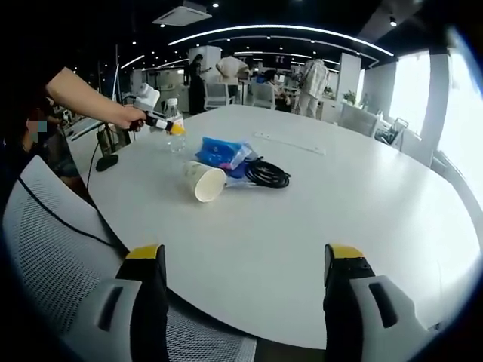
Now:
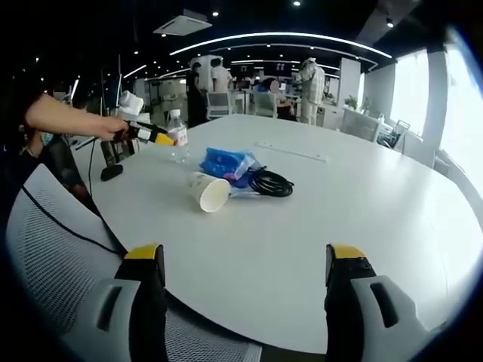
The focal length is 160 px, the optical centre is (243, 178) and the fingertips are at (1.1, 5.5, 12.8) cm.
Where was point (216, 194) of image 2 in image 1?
[211, 183]
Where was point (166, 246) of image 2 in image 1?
[166, 245]
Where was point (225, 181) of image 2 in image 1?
[221, 171]
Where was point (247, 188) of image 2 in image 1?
[243, 178]
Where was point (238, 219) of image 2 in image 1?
[233, 209]
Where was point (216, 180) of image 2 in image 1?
[211, 170]
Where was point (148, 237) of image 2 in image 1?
[144, 228]
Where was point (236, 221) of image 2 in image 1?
[232, 212]
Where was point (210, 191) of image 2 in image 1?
[205, 181]
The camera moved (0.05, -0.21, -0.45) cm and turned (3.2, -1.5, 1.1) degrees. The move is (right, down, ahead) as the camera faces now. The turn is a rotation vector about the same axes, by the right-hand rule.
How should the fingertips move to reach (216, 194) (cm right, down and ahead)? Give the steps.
Same point in image 1: (211, 183)
Lens distortion: small
Corrected for the turn = (211, 183) rotated by (-3.2, 1.5, -1.1) degrees = (215, 192)
Shift in y = 192 − 194 = -2 px, too small to triangulate
Depth by eye ≈ 31.8 cm
Right of the camera ≈ -5.6 cm
Down from the camera ≈ 3.1 cm
Offset = (right, down, depth) − fingertips = (-5.6, 3.1, 31.8) − (1.1, 5.5, 12.8) = (-6.7, -2.4, 19.0) cm
If I closed now, would that point be between the fingertips? no
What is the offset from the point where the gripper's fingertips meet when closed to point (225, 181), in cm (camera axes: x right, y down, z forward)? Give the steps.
Same point in image 1: (221, 171)
Lens distortion: small
Corrected for the turn = (221, 171) rotated by (-3.2, 1.5, -1.1) degrees = (225, 180)
Shift in y = 180 − 181 = -1 px, too small to triangulate
Depth by eye ≈ 32.3 cm
Right of the camera ≈ -3.8 cm
Down from the camera ≈ 0.5 cm
Offset = (right, down, depth) − fingertips = (-3.8, 0.5, 32.3) − (1.1, 5.5, 12.8) = (-4.9, -5.0, 19.5) cm
If I closed now, would that point be between the fingertips? no
